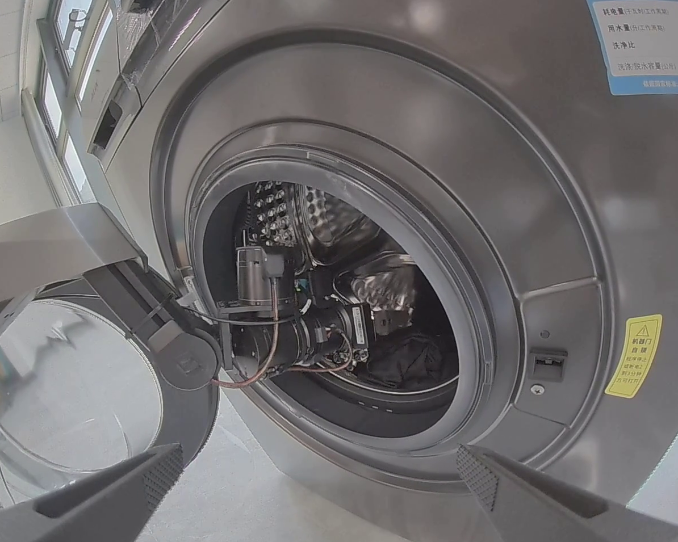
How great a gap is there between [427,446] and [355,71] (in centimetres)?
29.4

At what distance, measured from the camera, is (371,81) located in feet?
0.437

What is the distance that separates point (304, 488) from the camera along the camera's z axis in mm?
551

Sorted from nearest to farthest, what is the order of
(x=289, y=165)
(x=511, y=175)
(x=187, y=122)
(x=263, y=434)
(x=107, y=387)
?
1. (x=511, y=175)
2. (x=289, y=165)
3. (x=187, y=122)
4. (x=107, y=387)
5. (x=263, y=434)

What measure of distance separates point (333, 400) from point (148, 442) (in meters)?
0.299

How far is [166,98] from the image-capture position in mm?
204

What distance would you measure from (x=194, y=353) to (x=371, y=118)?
0.221m

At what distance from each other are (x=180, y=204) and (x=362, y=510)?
56.3 cm

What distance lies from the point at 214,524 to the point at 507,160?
81.5 centimetres

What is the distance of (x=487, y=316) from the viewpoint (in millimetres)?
163

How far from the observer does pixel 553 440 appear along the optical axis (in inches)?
6.40

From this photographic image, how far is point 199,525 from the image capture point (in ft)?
1.618

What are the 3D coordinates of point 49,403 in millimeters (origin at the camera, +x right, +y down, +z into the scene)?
(-417, 185, 279)

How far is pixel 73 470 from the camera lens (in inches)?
11.67

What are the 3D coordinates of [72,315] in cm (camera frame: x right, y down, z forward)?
(-33.9, 5.0, 28.6)

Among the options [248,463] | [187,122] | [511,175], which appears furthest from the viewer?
[248,463]

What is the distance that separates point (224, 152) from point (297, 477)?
62.6 cm

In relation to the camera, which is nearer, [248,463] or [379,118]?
[379,118]

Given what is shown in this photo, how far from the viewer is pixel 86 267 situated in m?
0.180

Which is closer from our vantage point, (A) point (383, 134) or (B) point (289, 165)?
(A) point (383, 134)

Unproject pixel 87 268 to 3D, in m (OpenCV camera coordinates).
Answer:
(-0.193, -0.006, 0.180)

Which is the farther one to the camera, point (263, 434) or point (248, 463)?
point (248, 463)

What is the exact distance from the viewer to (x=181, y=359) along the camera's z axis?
22.2 centimetres
